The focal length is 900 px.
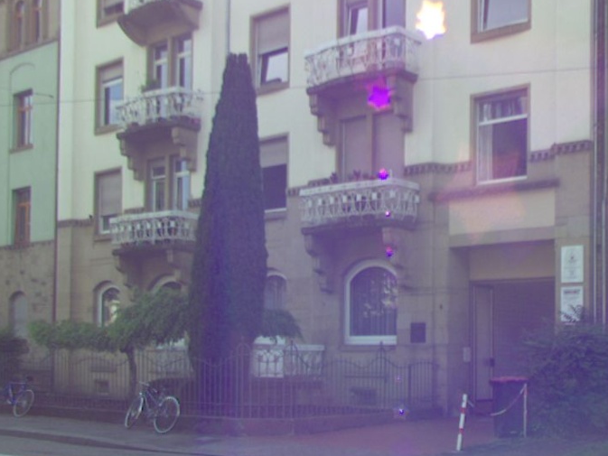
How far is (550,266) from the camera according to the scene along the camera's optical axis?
19.8 m

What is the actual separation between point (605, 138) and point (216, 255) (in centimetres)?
840

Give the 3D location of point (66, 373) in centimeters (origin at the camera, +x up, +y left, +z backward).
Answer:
(-473, 781, -3039)

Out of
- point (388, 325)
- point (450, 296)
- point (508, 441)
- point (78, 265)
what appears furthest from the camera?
point (78, 265)

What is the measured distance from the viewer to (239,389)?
714 inches

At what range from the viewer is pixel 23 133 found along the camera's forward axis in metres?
35.1

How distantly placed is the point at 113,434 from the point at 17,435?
1.86 metres

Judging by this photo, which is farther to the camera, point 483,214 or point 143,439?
point 483,214

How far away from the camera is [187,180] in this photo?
1114 inches

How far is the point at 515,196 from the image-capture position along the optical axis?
19656 mm

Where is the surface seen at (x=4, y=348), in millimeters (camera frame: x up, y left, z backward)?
(-3842, 9544, -29716)

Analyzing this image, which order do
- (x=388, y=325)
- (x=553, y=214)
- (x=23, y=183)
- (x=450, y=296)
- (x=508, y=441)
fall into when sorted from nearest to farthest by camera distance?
(x=508, y=441) → (x=553, y=214) → (x=450, y=296) → (x=388, y=325) → (x=23, y=183)

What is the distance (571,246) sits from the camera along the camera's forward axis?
18.6m

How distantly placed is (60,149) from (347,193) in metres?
14.3

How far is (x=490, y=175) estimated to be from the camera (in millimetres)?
21279

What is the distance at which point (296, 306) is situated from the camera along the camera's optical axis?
24.2 meters

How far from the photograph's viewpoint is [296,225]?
80.3 ft

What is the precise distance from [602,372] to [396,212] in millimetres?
6413

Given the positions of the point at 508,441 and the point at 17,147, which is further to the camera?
the point at 17,147

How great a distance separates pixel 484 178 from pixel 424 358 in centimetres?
439

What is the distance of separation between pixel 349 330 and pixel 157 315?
5.36m

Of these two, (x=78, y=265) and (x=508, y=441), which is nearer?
(x=508, y=441)

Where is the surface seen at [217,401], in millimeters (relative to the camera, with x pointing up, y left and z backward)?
(-3401, 1720, -18095)
